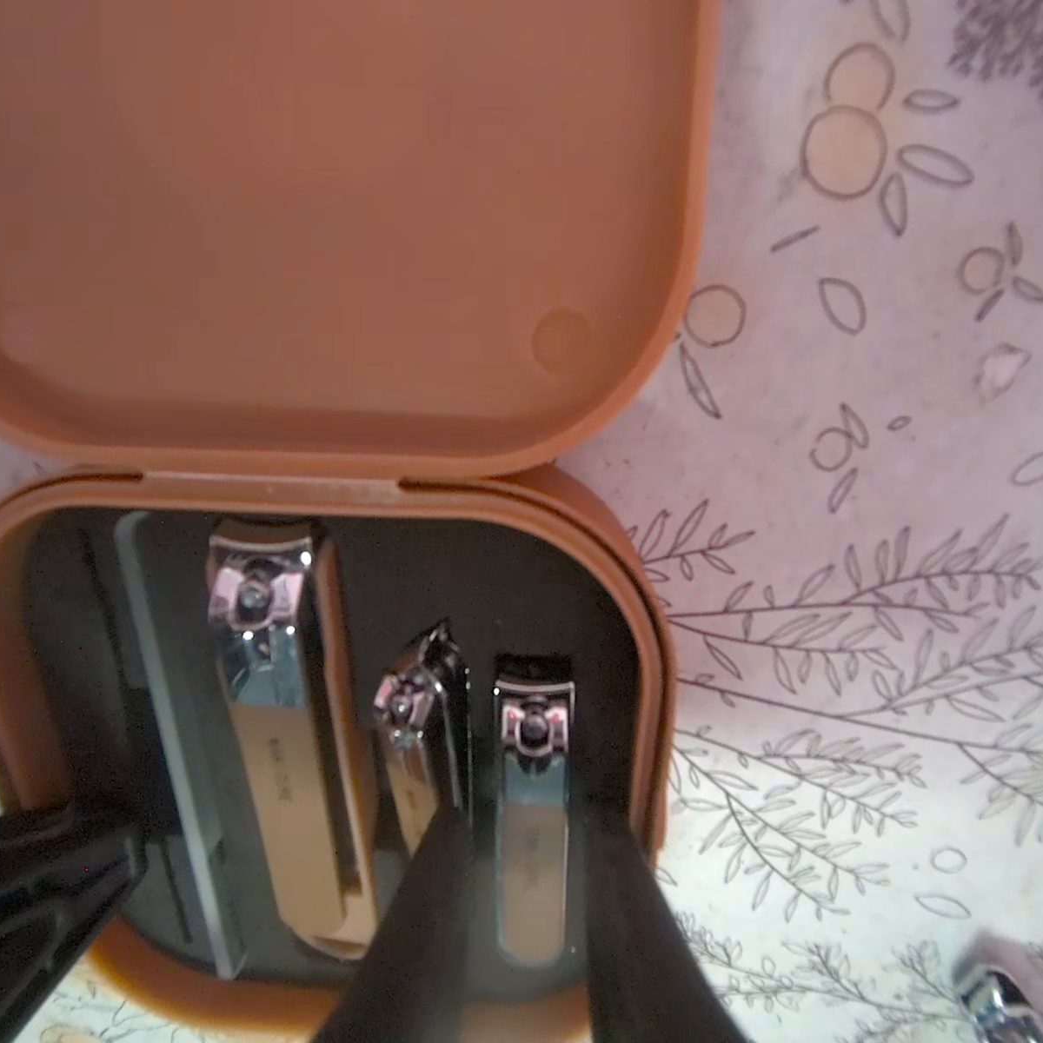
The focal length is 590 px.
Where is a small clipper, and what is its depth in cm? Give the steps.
Position in the image: (530, 689)
Edges: (498, 810), (568, 812)
Size in the image = sqrt((568 - 498)^2 + (812 - 810)^2) = 70 px
Actual size ≈ 1.2 cm
Distance from the camera = focal length * actual size / size in the image = 590 * 1.2 / 70 = 10.1 cm
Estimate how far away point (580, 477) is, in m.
0.094
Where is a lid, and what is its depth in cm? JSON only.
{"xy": [275, 236], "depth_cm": 7.9}
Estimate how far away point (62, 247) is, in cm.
8.0
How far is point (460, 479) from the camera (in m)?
0.081
